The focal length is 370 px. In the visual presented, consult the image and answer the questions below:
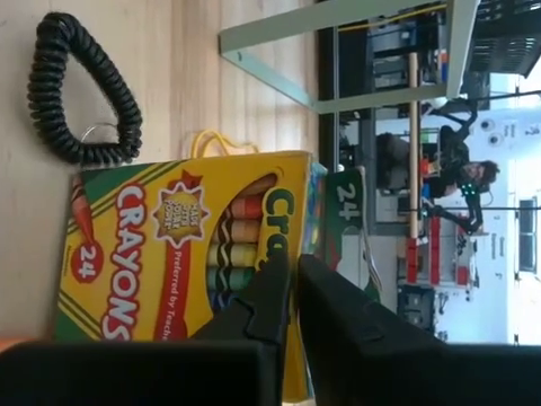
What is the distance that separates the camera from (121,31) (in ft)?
0.551

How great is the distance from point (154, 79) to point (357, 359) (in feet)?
0.571

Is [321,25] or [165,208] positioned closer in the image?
[165,208]

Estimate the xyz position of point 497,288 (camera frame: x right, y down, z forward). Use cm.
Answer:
(209.3, 78.6, 338.0)

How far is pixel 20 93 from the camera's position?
4.98 inches

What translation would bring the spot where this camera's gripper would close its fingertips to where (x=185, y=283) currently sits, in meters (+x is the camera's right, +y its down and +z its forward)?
(-0.035, 0.007, 0.007)

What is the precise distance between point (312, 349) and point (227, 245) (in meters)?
0.042

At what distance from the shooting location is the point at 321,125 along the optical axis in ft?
1.481

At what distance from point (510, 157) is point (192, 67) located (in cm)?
369.1

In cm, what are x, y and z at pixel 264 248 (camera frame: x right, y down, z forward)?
(-0.2, 1.4, 11.1)

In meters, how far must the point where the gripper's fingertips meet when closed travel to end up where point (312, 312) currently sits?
0.024

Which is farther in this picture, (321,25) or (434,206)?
(434,206)

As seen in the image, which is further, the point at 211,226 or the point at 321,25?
the point at 321,25

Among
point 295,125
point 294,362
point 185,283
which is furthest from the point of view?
point 295,125

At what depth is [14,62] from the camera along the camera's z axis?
0.408 feet

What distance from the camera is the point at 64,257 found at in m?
0.134

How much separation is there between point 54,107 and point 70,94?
1.8cm

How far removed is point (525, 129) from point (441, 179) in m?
1.064

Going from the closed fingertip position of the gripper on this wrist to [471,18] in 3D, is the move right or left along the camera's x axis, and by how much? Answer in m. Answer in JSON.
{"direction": "right", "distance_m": 0.106}

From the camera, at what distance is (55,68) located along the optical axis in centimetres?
12.6

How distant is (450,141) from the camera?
9.023 feet

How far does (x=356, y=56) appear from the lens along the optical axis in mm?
2271

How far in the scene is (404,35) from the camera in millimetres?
2763

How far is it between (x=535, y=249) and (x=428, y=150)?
1.397 metres

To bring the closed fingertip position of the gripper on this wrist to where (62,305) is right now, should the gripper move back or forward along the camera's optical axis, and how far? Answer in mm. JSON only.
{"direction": "forward", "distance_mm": 21}

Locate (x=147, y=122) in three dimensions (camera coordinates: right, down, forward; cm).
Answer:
(-6.2, -4.1, 18.3)

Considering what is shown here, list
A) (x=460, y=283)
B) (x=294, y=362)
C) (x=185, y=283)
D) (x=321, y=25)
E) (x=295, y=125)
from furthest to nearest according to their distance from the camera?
(x=460, y=283) → (x=295, y=125) → (x=321, y=25) → (x=185, y=283) → (x=294, y=362)
